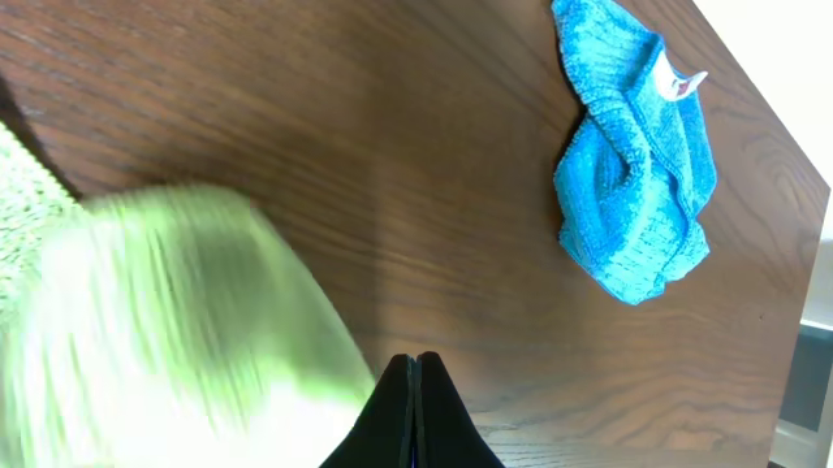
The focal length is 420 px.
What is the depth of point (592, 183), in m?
0.25
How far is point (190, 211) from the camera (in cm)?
15.2
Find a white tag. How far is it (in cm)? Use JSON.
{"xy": [674, 86], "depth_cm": 25.5}
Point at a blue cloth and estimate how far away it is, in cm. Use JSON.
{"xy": [634, 173], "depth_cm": 23.0}
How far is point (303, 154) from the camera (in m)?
0.18
